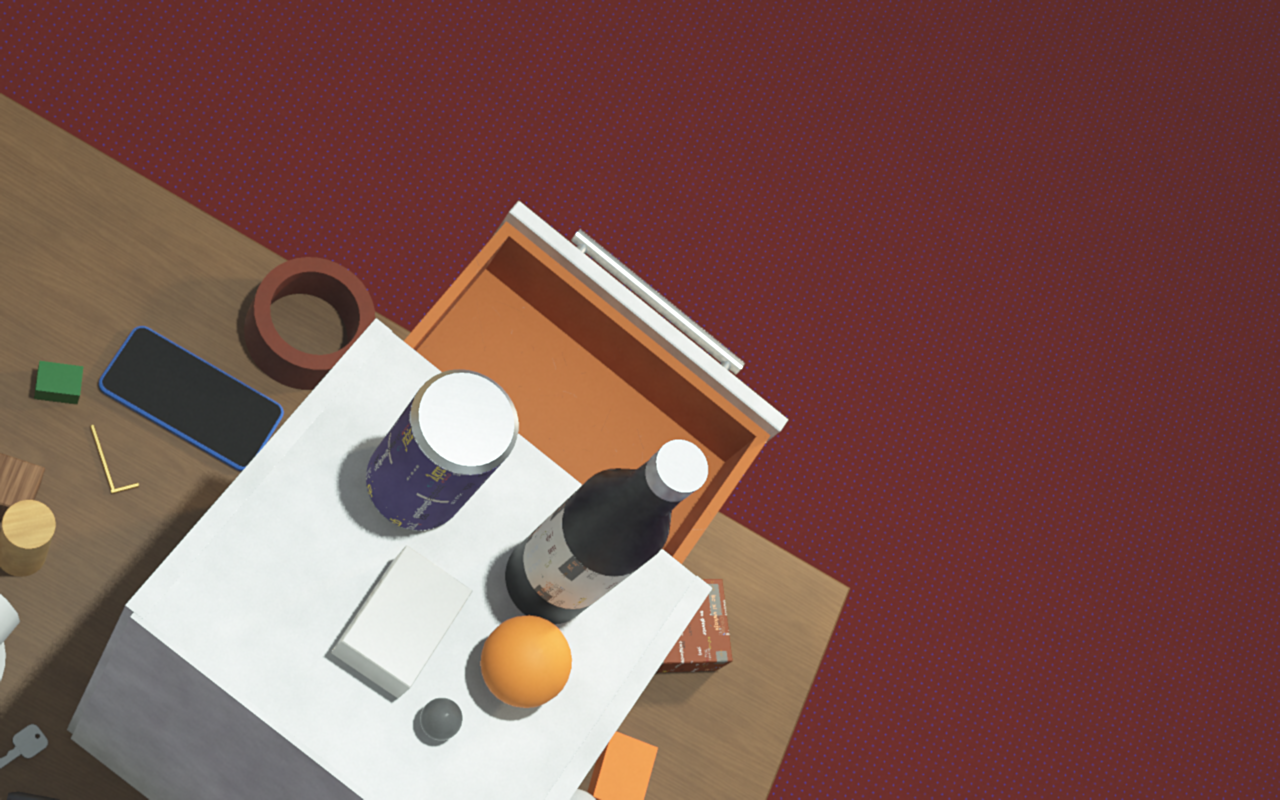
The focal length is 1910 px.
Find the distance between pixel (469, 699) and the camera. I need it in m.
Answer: 1.19
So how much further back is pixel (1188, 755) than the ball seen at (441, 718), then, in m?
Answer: 1.73
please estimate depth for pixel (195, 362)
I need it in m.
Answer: 1.59
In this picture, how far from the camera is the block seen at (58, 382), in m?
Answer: 1.53
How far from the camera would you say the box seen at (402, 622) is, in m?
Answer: 1.16
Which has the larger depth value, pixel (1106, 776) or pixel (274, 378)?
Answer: pixel (1106, 776)
